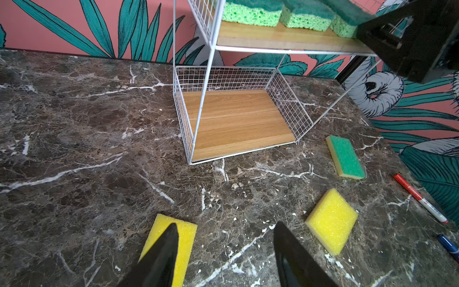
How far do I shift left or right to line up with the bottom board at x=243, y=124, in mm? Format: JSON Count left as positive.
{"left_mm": -52}
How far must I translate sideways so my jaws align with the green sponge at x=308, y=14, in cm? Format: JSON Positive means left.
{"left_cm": -10.5}
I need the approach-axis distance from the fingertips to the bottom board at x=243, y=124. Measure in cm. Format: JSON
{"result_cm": 33.1}
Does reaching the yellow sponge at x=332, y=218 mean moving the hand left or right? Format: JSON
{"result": "right"}
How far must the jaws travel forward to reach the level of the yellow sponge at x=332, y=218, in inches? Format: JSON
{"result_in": 6.6}
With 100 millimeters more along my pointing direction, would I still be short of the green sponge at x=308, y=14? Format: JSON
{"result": true}
